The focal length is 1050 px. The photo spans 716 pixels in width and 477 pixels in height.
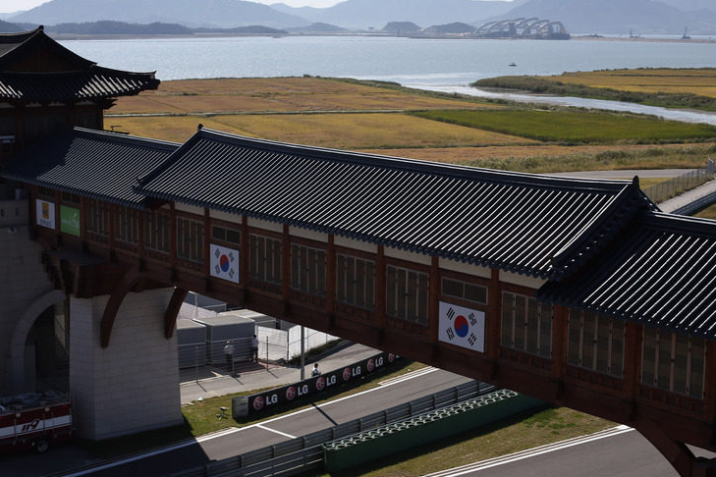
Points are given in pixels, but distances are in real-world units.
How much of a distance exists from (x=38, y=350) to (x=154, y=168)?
15172 millimetres

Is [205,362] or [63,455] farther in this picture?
[205,362]

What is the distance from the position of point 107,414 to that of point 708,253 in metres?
30.1

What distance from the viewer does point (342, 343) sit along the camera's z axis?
196ft

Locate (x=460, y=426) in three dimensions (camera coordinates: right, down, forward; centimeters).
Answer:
(436, 803, 4442)

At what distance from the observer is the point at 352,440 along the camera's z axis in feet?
138

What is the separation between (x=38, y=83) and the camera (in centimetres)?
5001

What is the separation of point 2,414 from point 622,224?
28117 millimetres

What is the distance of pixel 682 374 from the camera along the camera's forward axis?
24.5 meters

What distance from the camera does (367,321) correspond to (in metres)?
32.6

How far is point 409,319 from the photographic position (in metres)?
31.3

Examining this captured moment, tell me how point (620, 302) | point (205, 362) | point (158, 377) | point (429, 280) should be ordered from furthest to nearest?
point (205, 362) > point (158, 377) > point (429, 280) > point (620, 302)

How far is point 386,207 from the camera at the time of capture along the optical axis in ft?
105

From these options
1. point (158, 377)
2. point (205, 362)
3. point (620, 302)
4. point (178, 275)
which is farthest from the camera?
point (205, 362)

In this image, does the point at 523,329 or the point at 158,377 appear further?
the point at 158,377

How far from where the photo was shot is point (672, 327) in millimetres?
22565

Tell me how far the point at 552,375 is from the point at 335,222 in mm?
8566

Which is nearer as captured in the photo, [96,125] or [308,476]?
[308,476]

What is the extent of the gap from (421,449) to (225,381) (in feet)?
49.4

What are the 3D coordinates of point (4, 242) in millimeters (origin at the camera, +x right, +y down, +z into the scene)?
(-16172, 209, 48373)

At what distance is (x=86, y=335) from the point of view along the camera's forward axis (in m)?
45.7

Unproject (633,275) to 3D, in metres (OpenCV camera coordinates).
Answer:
(6.59, 0.88, 24.82)

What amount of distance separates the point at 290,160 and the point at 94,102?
747 inches
